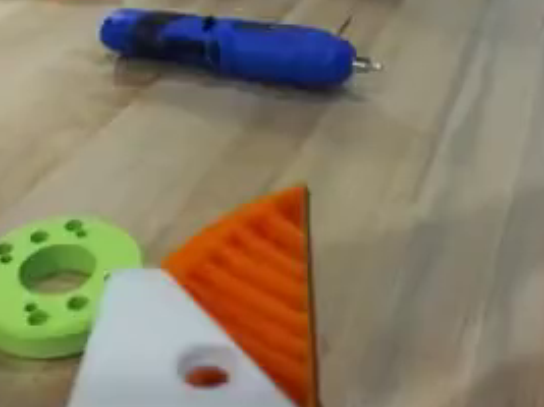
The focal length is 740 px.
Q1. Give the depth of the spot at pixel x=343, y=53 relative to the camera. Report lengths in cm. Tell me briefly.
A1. 55.7cm.

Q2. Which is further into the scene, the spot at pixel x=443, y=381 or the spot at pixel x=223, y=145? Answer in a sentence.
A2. The spot at pixel x=223, y=145 is the farther one.

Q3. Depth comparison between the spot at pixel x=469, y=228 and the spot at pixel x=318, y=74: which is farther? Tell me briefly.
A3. Farther: the spot at pixel x=318, y=74

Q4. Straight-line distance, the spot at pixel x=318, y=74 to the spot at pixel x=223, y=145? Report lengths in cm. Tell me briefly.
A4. 10.0cm or so.

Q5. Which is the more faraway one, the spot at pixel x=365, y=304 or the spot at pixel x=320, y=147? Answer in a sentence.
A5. The spot at pixel x=320, y=147 sits farther back.

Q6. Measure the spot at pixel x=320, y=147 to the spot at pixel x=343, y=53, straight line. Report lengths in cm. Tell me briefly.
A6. 8.5cm

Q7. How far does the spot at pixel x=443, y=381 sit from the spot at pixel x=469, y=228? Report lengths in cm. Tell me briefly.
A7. About 12.2cm apart.

